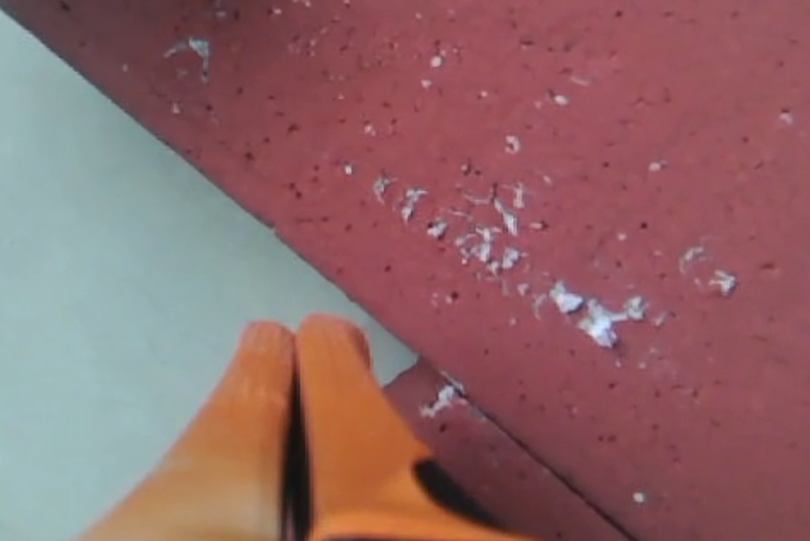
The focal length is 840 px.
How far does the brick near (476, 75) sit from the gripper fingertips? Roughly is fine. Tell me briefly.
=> Something like 74 mm.
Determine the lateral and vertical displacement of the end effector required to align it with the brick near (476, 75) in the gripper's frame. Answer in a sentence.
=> The gripper should go 36 mm to the right and 30 mm up.
